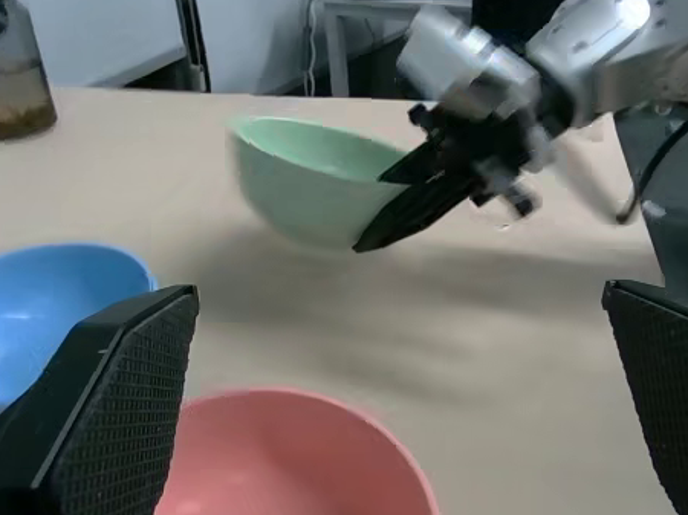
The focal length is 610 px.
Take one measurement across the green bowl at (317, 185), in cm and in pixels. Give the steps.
Physical size ≈ 9.0 cm
Endpoints: (237, 164), (386, 204)
Apparent size = √((386 − 237)² + (204 − 164)²) = 154 px
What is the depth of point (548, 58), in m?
0.310
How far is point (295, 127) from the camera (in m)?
0.422
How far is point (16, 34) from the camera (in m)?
0.619
